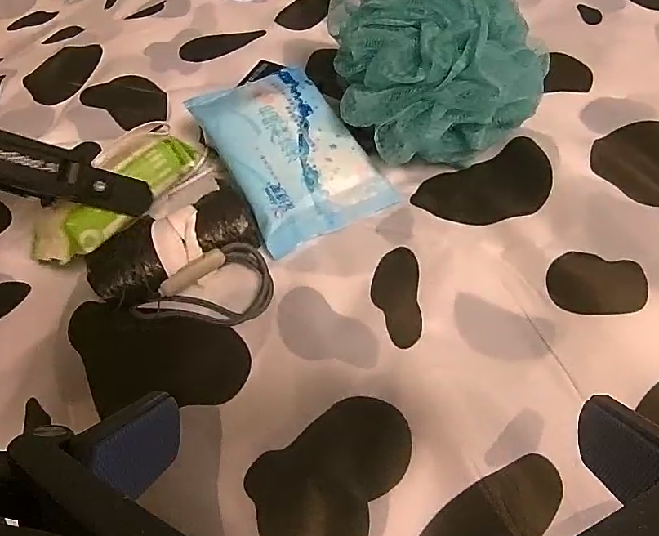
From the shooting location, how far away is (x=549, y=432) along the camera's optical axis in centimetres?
23.6

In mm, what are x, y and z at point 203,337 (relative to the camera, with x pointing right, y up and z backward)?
(-64, -35, -305)

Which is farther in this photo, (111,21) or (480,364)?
(111,21)

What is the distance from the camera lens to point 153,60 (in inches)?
18.00

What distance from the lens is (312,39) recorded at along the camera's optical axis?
0.465 m

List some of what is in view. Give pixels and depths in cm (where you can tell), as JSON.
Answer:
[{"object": "teal bath pouf", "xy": [440, 69], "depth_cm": 30.9}, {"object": "blue tissue pack", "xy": [293, 167], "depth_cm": 34.2}, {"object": "grey cord", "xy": [228, 305]}]

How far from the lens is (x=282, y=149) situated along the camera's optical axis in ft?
1.138

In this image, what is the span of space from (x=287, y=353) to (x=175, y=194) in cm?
13.2

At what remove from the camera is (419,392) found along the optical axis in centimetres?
25.9

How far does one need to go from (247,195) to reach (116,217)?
7.3 cm

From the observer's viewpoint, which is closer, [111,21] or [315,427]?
[315,427]

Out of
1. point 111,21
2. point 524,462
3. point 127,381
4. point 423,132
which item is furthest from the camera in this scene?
point 111,21

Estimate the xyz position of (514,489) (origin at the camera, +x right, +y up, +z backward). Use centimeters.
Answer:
(7.2, -8.8, -22.4)

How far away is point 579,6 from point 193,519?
418mm

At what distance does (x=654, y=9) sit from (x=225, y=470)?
0.413m

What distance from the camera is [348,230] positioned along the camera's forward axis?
33.7cm

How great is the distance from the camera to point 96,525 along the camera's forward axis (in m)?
0.065

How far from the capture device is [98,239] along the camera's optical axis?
0.317 m
